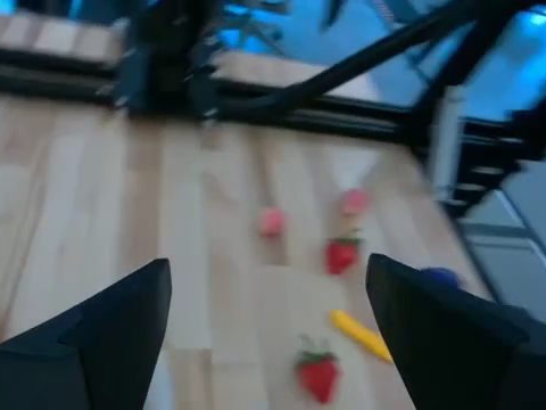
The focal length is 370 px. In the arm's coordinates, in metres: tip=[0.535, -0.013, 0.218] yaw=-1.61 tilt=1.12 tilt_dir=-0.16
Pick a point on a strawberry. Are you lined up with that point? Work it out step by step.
Strawberry: pixel (316, 365)
Going straight down, the gripper lands: below the image
Error right in the image ≈ 0.098 m
Error up in the image ≈ 0.048 m
Image right, in the arm's axes = (cos(yaw), sin(yaw)) = (cos(-1.61), sin(-1.61)) = (-0.039, -0.999)
Image up, in the arm's axes = (-sin(yaw), cos(yaw)) = (0.999, -0.039)
Move = error right * image right + error up * image up = 0.098 * (-0.039, -0.999) + 0.048 * (0.999, -0.039) = (0.044, -0.100) m
Target = tip + move = (0.535, -0.013) + (0.044, -0.100) = (0.579, -0.113) m
Length of the move = sqrt(0.044^2 + (-0.100)^2) = 0.109 m
Lined up (within 0.02 m)? 0.109 >= 0.02, so no
